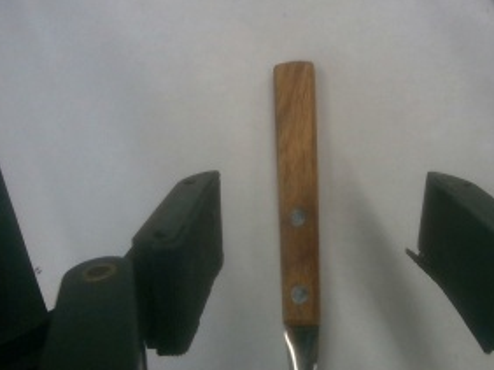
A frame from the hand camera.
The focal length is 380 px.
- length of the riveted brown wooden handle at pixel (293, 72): 9.8 cm
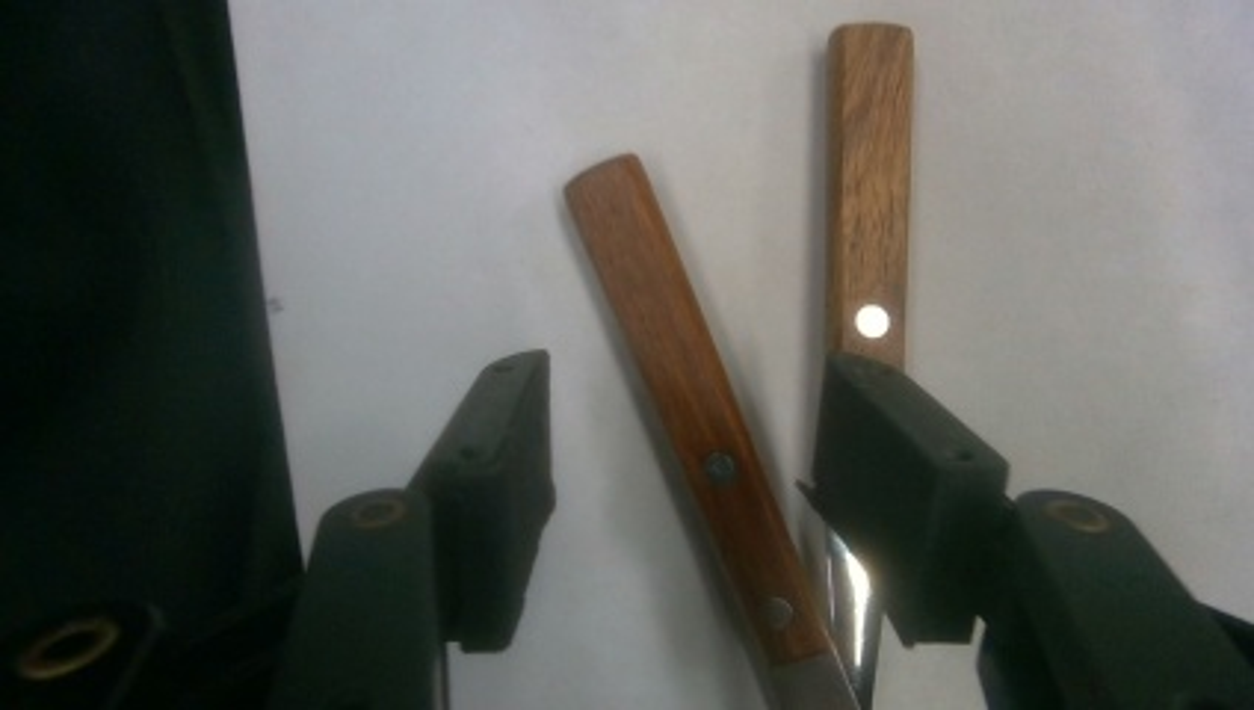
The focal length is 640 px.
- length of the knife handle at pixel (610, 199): 9.7 cm
